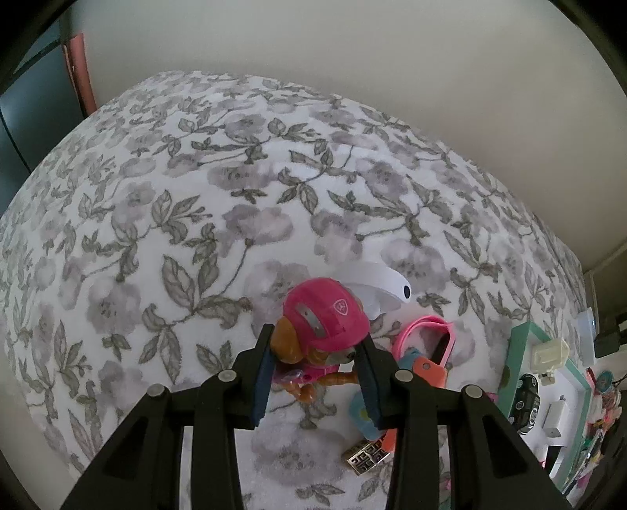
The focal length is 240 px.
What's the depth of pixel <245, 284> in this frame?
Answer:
7.8 in
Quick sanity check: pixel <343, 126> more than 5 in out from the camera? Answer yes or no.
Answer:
yes
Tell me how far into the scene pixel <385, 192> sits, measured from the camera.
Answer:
10.4 in
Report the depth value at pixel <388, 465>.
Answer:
5.6 in
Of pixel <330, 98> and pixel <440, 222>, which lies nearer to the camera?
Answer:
pixel <440, 222>
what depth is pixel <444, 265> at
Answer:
9.1 in
